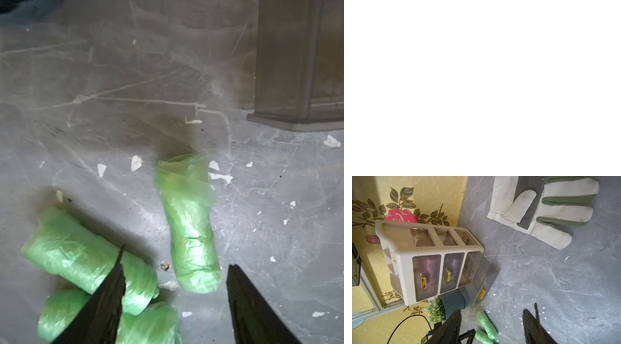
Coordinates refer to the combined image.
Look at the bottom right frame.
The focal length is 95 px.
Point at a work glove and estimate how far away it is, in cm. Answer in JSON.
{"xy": [541, 212], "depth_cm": 21.4}
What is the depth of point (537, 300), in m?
0.254
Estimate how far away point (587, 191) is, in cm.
16.0
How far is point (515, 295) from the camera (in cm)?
30.2
